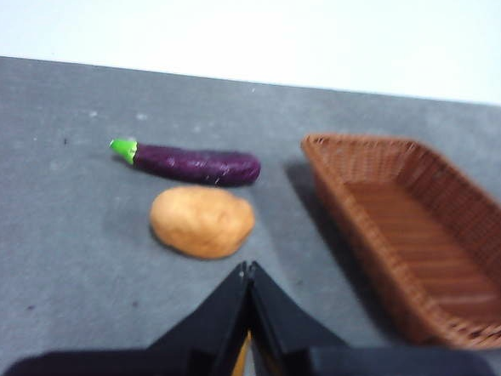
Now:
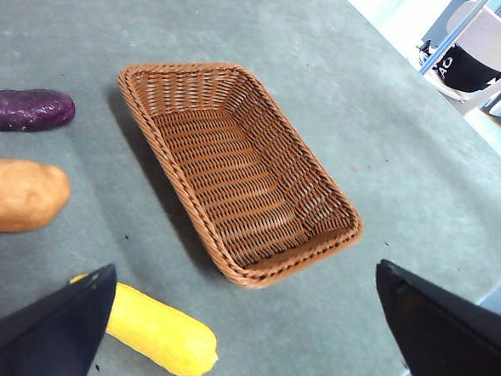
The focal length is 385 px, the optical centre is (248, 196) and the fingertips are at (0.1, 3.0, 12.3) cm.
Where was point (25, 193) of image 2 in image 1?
[218, 212]
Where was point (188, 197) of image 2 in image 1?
[373, 237]
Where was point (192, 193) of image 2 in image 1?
[379, 232]
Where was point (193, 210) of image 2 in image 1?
[380, 250]
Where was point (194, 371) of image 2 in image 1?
out of view
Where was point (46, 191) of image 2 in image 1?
[235, 215]
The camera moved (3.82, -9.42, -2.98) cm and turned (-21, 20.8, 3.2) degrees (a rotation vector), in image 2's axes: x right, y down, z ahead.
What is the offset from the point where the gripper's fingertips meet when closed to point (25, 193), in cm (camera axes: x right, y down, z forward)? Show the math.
Same point in image 1: (218, 212)
Lens distortion: small
Without the rotation = (218, 212) rotated by (21, -20.8, -3.2) degrees = (55, 65)
Shift in y = 65 - 193 = -128 px
Pixels from centre = 65 - 196 = -131 px
Depth = (focal length × move down - pixels from centre × move ahead) / shift = (385 × (-9.42) - (-131) × (-2.98)) / (-128) = (-3626.7 - 390.38) / (-128) = -4017.08 / (-128) = 31.4 cm
Right of the camera ≈ -18.0 cm
Down from the camera ≈ -0.2 cm
From the fingertips = (right, down, depth) - fingertips = (-18.0, -0.2, 31.4) - (0.1, 3.0, 12.3) = (-18.1, -3.2, 19.1) cm
Is that point where the fingertips would close? no
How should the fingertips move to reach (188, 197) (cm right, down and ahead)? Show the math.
Same point in image 1: (373, 237)
Lens distortion: small
Without the rotation = (373, 237) rotated by (21, -20.8, -3.2) degrees = (227, 90)
Shift in y = 90 - 197 = -107 px
Pixels from centre = 90 - 196 = -106 px
Depth = (focal length × move down - pixels from centre × move ahead) / shift = (385 × (-9.42) - (-106) × (-2.98)) / (-107) = (-3626.7 - 315.88) / (-107) = -3942.58 / (-107) = 36.8 cm
Right of the camera = (x - centre x) × depth / focal length = (188 - 248) × 36.8 / 385 = -5.7 cm
Down from the camera = (y - centre y) × depth / focal length = (197 - 196) × 36.8 / 385 = 0.1 cm
From the fingertips = (right, down, depth) - fingertips = (-5.7, 0.1, 36.8) - (0.1, 3.0, 12.3) = (-5.8, -2.9, 24.5) cm
Is that point where the fingertips would close? no
